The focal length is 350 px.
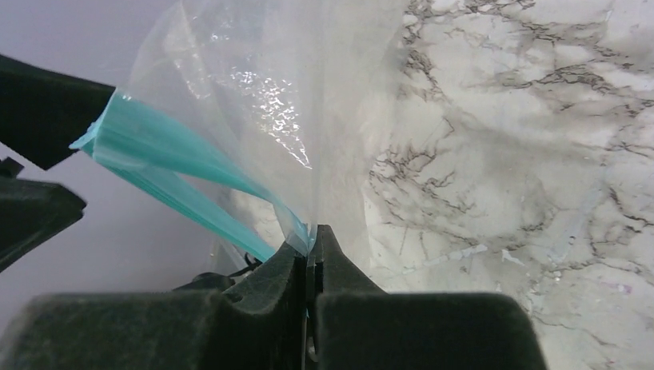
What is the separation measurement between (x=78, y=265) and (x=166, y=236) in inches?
5.69

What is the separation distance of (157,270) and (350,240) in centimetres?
47.2

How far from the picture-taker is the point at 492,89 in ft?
0.874

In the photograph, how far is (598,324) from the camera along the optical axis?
0.210m

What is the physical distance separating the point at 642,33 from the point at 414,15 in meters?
0.177

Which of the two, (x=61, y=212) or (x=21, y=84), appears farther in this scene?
(x=21, y=84)

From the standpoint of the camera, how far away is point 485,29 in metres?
0.271

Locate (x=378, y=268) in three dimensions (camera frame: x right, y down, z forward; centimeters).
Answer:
(5.3, 8.6, 35.6)

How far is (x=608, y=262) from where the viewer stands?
0.207 m

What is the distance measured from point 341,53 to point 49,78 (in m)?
0.292

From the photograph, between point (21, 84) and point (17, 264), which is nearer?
point (21, 84)

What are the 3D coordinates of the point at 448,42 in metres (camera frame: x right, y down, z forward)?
(0.105, -0.122, 0.296)

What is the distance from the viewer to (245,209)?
0.607m

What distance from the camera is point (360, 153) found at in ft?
1.243

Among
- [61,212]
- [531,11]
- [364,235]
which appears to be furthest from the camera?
[364,235]

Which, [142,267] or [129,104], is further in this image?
[142,267]

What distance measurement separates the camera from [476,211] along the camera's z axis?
27.4 centimetres

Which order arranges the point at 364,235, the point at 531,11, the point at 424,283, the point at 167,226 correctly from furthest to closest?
the point at 167,226 → the point at 364,235 → the point at 424,283 → the point at 531,11

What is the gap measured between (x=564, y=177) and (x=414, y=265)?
0.146 m

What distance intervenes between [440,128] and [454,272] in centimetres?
12.3

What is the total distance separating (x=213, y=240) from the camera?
0.716 metres

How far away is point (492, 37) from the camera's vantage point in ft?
0.874

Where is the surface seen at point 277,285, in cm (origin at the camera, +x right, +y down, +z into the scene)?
(-1.2, 2.4, 8.3)
